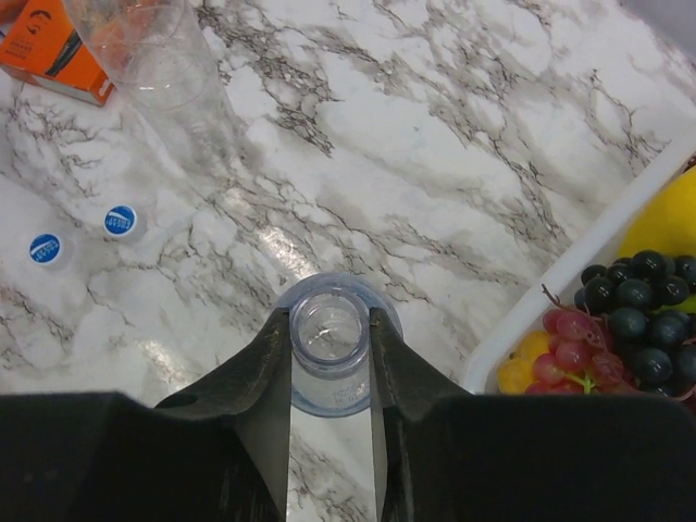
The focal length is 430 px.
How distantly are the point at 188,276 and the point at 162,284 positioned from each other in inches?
0.87

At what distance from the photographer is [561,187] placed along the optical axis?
0.370 meters

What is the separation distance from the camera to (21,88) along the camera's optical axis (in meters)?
0.395

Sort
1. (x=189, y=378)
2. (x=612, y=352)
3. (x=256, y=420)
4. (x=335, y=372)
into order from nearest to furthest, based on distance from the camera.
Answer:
(x=256, y=420) → (x=335, y=372) → (x=612, y=352) → (x=189, y=378)

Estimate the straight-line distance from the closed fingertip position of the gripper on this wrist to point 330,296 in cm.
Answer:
1.1

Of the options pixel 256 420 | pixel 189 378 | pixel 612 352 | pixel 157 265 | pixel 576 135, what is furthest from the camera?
pixel 576 135

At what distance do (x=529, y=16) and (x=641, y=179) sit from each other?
0.245 metres

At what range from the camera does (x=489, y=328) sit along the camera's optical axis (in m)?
0.340

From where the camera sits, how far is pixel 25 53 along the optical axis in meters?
0.378

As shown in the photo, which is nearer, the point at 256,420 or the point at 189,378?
the point at 256,420

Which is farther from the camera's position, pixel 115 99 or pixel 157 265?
pixel 115 99

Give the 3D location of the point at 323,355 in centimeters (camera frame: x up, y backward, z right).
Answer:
(-3.2, -14.9, -1.0)

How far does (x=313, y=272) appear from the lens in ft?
1.154

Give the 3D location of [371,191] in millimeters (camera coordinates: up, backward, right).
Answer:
(61, -369, 18)

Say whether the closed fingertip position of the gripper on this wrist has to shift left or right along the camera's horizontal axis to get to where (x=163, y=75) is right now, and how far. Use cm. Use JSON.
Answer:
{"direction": "left", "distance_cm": 10.4}

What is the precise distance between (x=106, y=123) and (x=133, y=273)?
14.7cm

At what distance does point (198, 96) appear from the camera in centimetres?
28.1

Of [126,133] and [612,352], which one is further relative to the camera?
[126,133]

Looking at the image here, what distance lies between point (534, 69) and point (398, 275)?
0.240 meters

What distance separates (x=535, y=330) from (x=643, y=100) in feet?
0.865

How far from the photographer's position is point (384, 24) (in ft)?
1.348

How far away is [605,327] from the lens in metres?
0.243

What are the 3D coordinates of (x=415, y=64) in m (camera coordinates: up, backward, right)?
(0.187, -0.400, 0.061)

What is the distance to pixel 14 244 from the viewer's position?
359mm

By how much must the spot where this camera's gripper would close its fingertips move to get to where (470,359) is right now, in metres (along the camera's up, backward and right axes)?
(-0.033, -0.084, 0.071)

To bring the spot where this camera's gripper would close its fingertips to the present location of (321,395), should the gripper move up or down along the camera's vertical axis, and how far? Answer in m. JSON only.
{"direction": "down", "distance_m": 0.027}

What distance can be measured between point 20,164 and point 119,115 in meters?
0.096
